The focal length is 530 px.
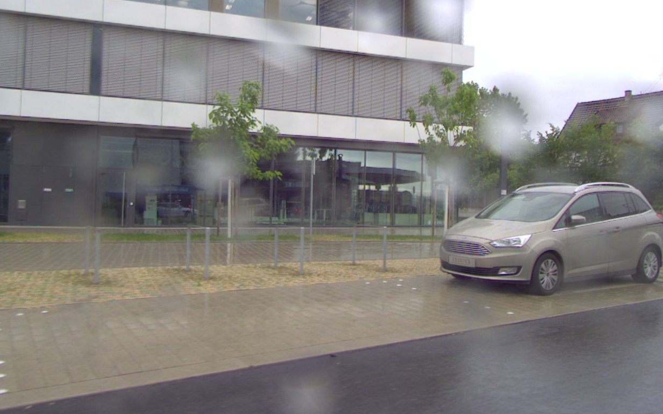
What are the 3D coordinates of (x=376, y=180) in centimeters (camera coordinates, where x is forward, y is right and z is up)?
(6535, 545, 317)

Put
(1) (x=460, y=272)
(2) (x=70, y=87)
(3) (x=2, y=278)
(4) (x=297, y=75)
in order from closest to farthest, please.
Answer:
(3) (x=2, y=278)
(1) (x=460, y=272)
(2) (x=70, y=87)
(4) (x=297, y=75)

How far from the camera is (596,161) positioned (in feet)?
136

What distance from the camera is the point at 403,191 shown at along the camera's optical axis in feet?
231

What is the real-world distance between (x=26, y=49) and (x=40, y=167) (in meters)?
4.90

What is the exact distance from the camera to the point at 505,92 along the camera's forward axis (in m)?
62.5

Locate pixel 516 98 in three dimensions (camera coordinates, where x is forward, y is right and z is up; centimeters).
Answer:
(6146, 2108, 1205)

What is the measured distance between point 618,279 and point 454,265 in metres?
3.22

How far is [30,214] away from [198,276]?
17941mm

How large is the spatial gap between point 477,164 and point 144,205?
46.8 meters

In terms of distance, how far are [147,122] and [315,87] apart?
8.33 metres

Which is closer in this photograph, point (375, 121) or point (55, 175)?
point (55, 175)

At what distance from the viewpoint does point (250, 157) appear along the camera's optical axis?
1889cm

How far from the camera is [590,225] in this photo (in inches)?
343

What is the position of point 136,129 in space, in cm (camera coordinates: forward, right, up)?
(2358, -899, 344)

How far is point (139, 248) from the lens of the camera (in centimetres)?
2383

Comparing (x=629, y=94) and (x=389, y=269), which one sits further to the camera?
(x=629, y=94)

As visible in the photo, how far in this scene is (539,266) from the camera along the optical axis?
7933 mm

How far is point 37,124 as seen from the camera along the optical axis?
73.5ft

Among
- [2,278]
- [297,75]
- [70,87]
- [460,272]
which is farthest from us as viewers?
[297,75]

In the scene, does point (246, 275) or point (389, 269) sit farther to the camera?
point (389, 269)

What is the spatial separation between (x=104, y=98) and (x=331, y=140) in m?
10.9

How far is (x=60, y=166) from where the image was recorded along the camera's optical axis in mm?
22715
